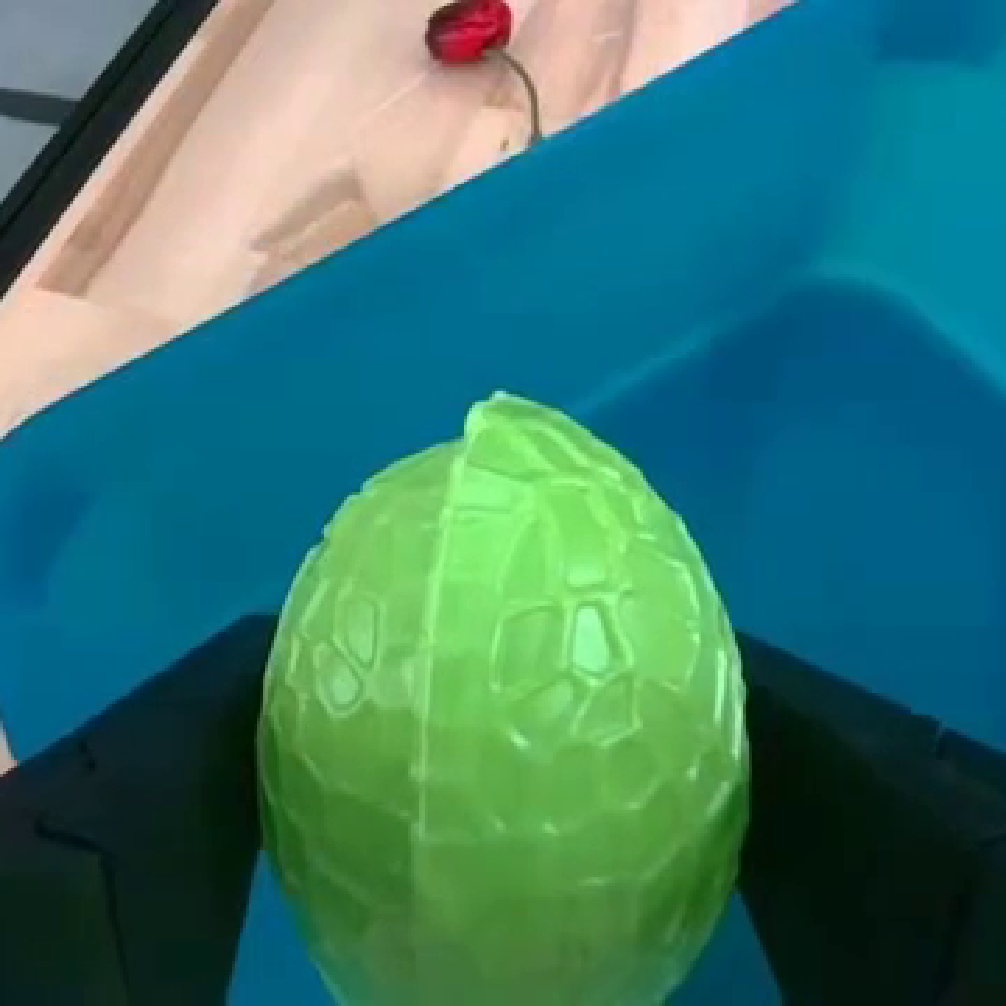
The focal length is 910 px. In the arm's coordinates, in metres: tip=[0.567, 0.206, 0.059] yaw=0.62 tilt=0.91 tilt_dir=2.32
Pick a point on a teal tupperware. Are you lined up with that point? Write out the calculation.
Teal tupperware: pixel (979, 504)
Spot straight below the gripper: (502, 653)
Error right in the image ≈ 0.085 m
Error up in the image ≈ 0.045 m
Image right, in the arm's axes = (cos(yaw), sin(yaw)) = (cos(0.62), sin(0.62)) = (0.814, 0.581)
Image up, in the arm's axes = (-sin(yaw), cos(yaw)) = (-0.581, 0.814)
Move = error right · image right + error up · image up = 0.085 · (0.814, 0.581) + 0.045 · (-0.581, 0.814) = (0.043, 0.086) m
Goal = tip + move = (0.567, 0.206) + (0.043, 0.086) = (0.610, 0.292) m
Distance to move = √(0.043² + 0.086²) = 0.096 m
Lined up (within 0.02 m)? 0.096 ≥ 0.02, so no
